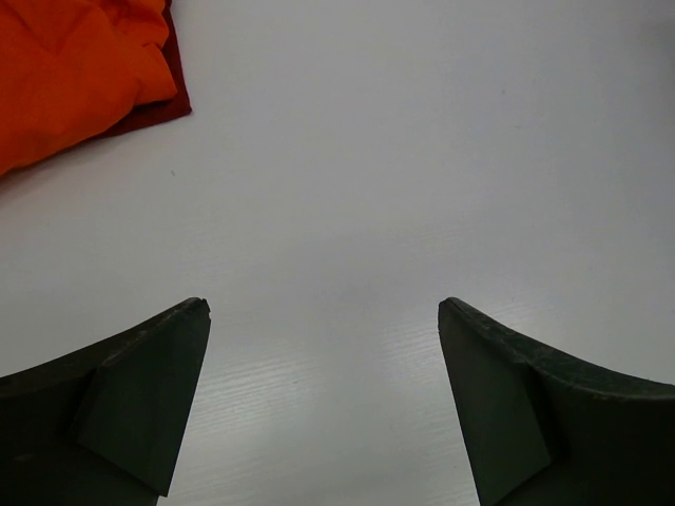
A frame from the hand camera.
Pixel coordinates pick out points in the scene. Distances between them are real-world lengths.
[INFO] spatial distance the point at (390, 248) to the point at (138, 374): 0.298 meters.
[INFO] farther target (the point at (281, 83), the point at (326, 309)): The point at (281, 83).
[INFO] the point at (233, 202) range from camera: 0.385 meters.
[INFO] less depth (the point at (124, 404) vs the point at (390, 248)): The point at (124, 404).
[INFO] greater camera distance (the point at (138, 374), the point at (590, 18)): The point at (590, 18).
[INFO] the point at (124, 404) to the point at (233, 202) straight line: 0.310 meters.
[INFO] direct distance the point at (281, 83)–the point at (326, 309): 0.254 meters.
